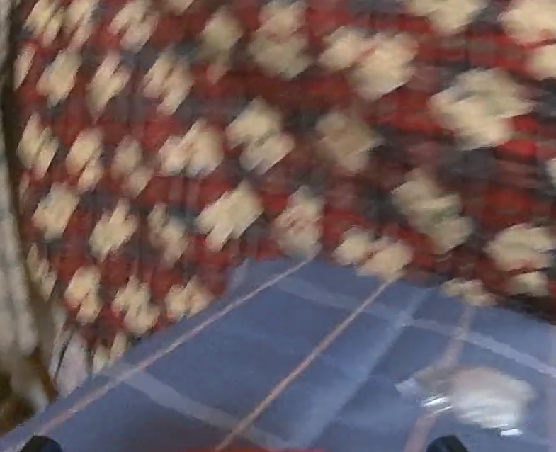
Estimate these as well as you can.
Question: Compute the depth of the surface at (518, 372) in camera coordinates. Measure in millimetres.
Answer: 280

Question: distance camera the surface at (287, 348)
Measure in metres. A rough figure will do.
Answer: 0.30

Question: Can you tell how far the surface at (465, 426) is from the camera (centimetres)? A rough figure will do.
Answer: 22

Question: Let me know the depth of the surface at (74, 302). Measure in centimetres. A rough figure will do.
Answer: 63

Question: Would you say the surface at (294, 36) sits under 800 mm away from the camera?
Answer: Yes.

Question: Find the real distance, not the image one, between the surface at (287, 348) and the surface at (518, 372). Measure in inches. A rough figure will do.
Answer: 7

